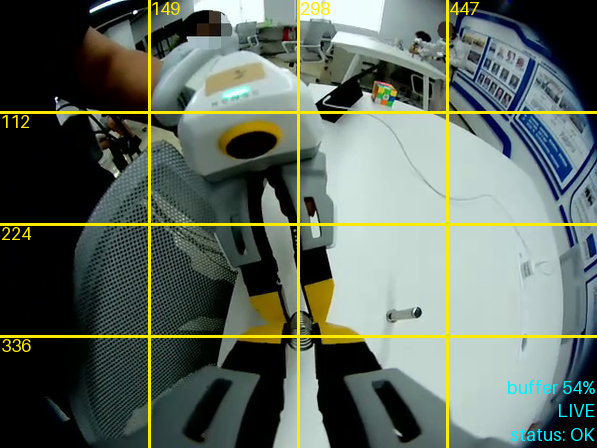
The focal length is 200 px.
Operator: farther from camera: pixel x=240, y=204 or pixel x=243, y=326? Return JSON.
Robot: {"value": "pixel x=243, y=326"}
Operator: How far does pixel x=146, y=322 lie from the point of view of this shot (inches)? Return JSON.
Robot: {"value_in": 5}
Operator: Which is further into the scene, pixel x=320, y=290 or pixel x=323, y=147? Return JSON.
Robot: {"value": "pixel x=323, y=147"}
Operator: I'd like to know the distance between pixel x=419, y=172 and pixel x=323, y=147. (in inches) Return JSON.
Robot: {"value_in": 7}
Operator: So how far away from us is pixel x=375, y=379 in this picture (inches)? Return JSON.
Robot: {"value_in": 2}
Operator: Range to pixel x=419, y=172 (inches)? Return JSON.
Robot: {"value_in": 12}
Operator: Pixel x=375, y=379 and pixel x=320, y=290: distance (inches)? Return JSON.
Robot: {"value_in": 3}
